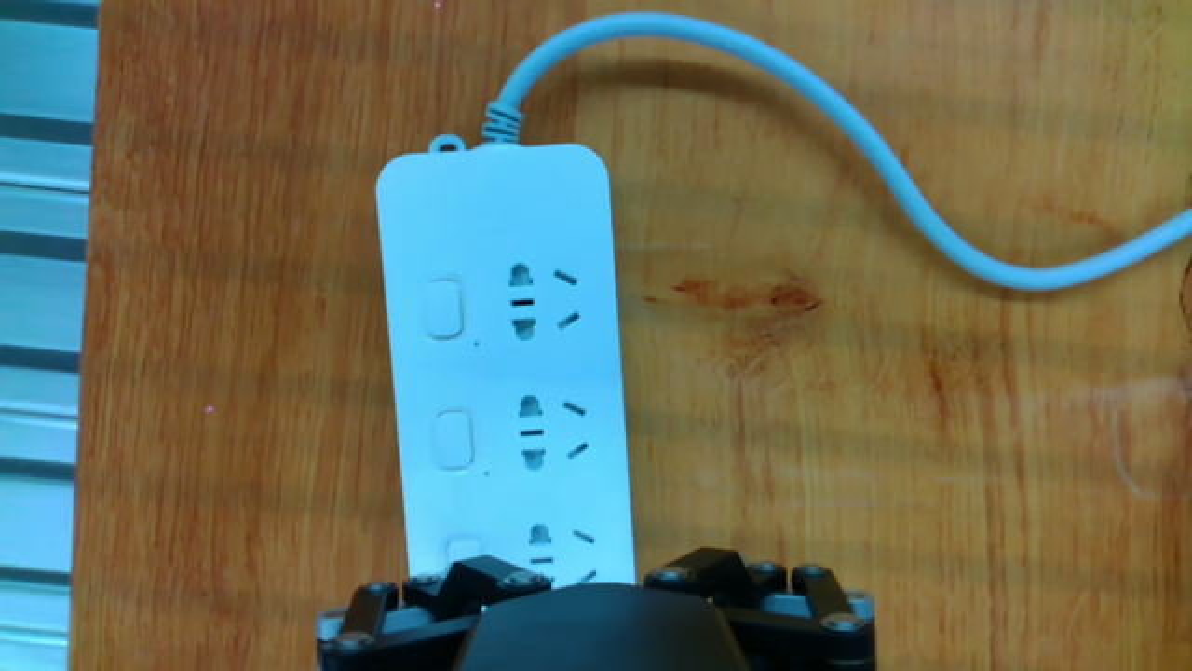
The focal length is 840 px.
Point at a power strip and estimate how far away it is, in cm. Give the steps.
Pixel: (494, 211)
Edges: (393, 369), (619, 354)
Size in pixels = √((619 - 393)² + (369 - 354)²) = 226 px
True size ≈ 7.3 cm
Depth = focal length · true size / size in pixels = 840 · 7.3 / 226 = 27.1 cm
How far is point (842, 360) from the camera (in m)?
0.300
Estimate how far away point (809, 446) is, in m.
0.303
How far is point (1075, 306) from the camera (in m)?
0.298
